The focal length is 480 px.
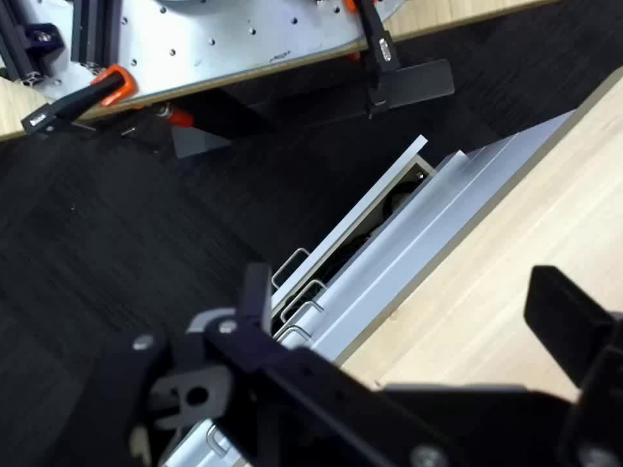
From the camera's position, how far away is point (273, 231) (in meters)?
1.204

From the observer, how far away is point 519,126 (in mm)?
1118

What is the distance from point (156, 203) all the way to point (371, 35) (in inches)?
37.08

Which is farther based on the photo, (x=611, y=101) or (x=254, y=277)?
(x=611, y=101)

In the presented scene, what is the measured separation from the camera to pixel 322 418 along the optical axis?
0.079 m

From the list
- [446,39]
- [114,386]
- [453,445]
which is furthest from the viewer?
[446,39]

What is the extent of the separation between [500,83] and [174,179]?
828 millimetres

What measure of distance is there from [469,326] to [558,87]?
0.998 metres

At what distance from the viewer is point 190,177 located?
121.7 cm

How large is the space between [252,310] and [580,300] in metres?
0.090

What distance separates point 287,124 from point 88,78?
2.283 feet

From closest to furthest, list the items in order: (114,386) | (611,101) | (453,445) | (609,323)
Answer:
(453,445)
(114,386)
(609,323)
(611,101)

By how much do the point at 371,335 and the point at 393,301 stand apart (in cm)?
3.0

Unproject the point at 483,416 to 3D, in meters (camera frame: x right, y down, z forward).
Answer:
(0.032, 0.034, 0.089)

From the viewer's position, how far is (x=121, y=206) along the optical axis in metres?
1.245

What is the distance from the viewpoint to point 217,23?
0.447m

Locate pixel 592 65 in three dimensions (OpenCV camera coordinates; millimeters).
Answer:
(643, -384, 1091)

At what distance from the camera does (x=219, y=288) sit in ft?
4.046

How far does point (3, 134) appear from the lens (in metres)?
0.490

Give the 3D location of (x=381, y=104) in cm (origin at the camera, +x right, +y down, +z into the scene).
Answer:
(7.7, -14.1, 52.0)

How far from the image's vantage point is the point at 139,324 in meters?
1.266

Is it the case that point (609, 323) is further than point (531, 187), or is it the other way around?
point (531, 187)
